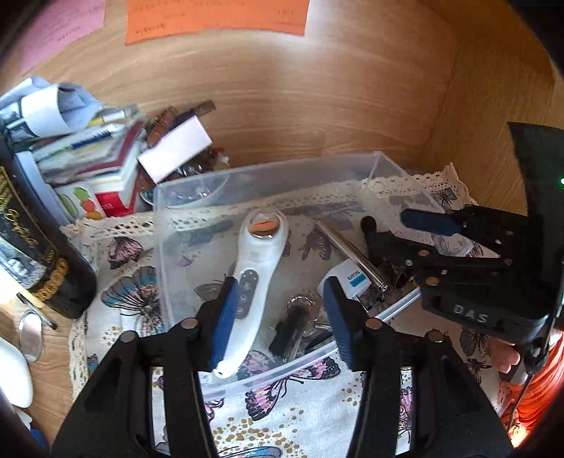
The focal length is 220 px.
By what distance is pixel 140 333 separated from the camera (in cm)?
13.6

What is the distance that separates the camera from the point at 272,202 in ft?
0.80

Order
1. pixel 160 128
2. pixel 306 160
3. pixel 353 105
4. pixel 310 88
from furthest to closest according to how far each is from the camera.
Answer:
pixel 353 105
pixel 310 88
pixel 306 160
pixel 160 128

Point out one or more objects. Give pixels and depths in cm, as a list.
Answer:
- butterfly cloth (289, 409): 11.9 cm

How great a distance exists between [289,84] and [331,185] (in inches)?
5.63

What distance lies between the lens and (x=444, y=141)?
319 mm

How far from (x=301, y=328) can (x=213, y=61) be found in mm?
286

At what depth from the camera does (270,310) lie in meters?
0.17

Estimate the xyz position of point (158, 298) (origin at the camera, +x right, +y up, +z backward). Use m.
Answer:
(-0.106, -0.061, -0.158)

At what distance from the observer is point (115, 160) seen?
134 mm

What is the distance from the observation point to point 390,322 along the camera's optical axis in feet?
0.57

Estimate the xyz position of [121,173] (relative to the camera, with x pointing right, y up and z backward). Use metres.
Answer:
(-0.140, 0.048, -0.147)

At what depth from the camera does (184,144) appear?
18.0 cm

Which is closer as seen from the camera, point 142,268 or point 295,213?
point 142,268

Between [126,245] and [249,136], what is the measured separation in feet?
0.67

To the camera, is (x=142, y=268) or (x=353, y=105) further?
(x=353, y=105)

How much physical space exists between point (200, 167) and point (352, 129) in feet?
0.79

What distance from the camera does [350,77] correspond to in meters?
0.24
